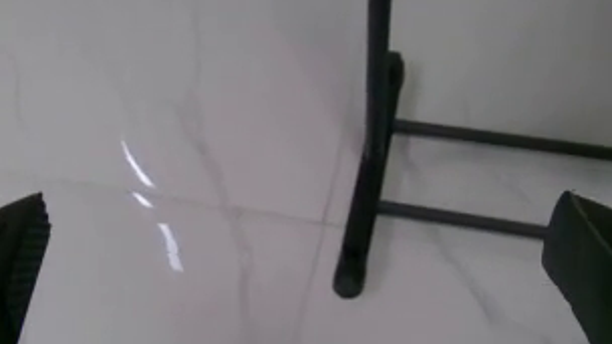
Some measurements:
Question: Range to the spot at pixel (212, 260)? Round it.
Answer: 0.92 metres

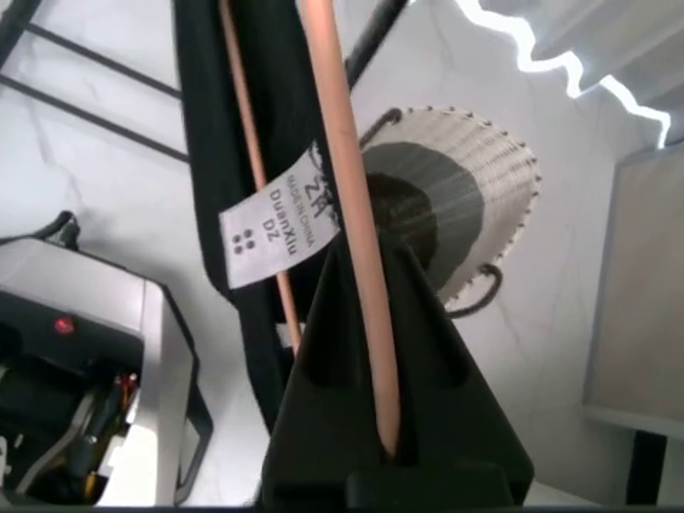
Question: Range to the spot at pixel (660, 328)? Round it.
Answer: 1.22 metres

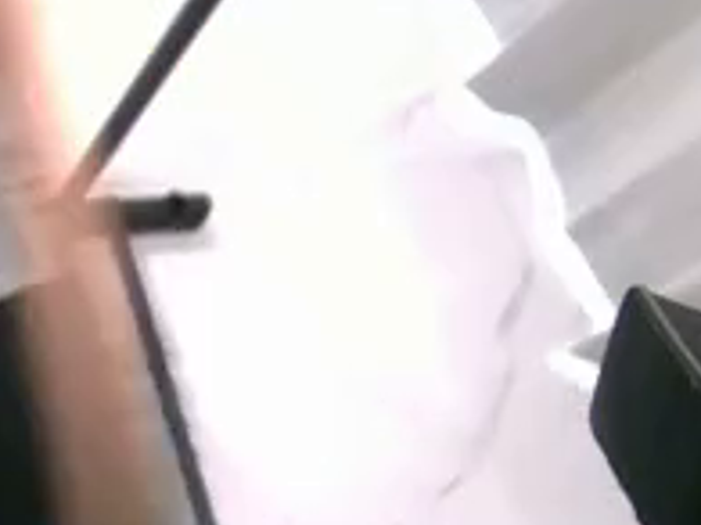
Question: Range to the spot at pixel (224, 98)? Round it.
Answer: 1.51 metres

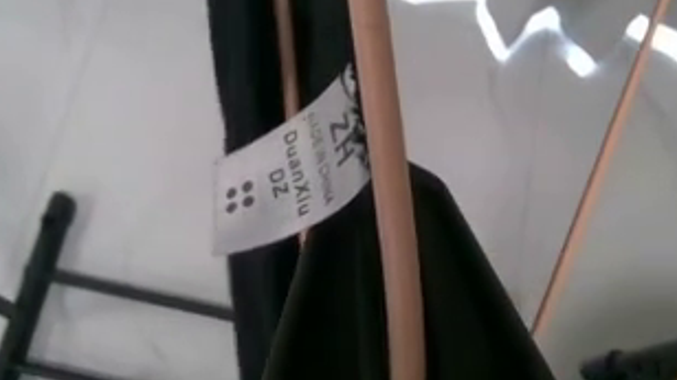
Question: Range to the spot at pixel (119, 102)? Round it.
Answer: 1.21 metres

